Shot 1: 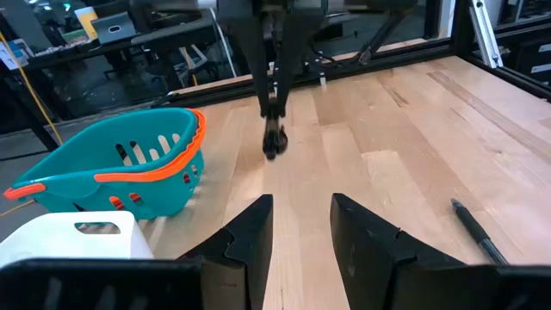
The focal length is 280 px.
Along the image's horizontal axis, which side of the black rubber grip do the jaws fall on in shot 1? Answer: left
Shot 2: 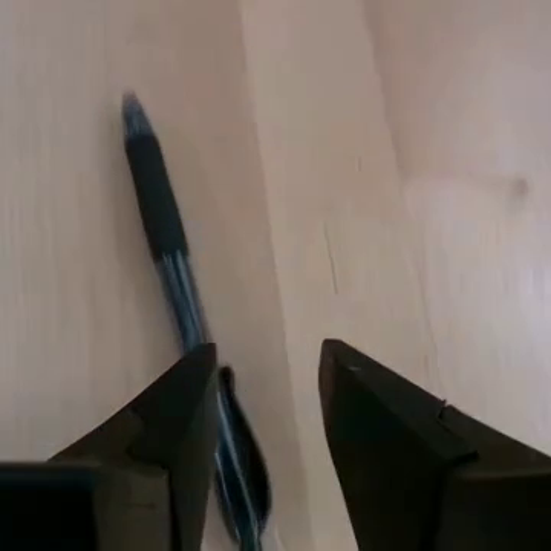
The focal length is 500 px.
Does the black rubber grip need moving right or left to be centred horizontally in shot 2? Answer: right
